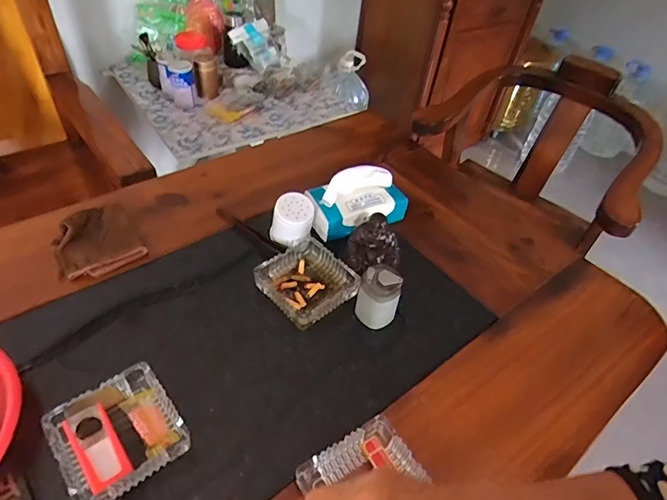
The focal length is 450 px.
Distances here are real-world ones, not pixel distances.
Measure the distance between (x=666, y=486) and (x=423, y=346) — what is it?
37.4cm

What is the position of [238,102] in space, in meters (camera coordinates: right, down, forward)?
(-0.292, -0.455, 1.373)

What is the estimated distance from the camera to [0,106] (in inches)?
53.10

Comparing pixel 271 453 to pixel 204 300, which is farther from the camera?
pixel 204 300

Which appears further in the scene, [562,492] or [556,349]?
[556,349]

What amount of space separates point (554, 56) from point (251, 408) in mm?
2427

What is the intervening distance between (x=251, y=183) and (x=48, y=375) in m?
0.573

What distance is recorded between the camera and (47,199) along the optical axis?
1327mm

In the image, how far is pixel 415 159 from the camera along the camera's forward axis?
97.4 centimetres

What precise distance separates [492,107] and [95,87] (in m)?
1.666

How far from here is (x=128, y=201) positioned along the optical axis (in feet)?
2.474

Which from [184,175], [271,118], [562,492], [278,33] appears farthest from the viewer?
[278,33]

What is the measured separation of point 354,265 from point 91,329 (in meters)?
0.377

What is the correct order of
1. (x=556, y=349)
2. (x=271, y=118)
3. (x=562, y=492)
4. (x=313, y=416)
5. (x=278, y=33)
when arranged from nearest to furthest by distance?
(x=562, y=492) → (x=313, y=416) → (x=556, y=349) → (x=271, y=118) → (x=278, y=33)

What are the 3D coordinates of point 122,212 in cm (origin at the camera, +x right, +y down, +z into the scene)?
(-34.9, -6.1, 73.7)

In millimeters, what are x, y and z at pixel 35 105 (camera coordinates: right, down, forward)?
(-910, -441, 1362)

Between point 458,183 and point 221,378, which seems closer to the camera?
point 221,378

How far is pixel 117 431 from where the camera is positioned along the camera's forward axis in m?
0.495

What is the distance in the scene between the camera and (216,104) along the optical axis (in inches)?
53.53

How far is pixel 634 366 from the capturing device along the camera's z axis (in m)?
0.647

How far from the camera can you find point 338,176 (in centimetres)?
73.0

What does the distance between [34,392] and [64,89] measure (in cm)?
97.3

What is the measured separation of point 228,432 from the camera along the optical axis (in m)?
0.540
